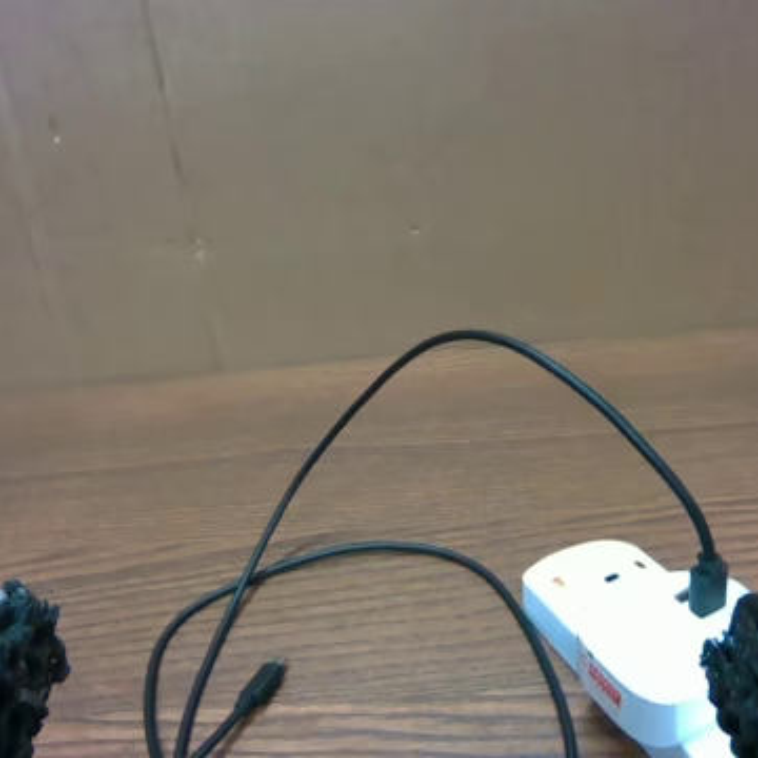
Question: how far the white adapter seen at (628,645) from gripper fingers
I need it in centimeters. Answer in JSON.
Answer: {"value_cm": 18.7}

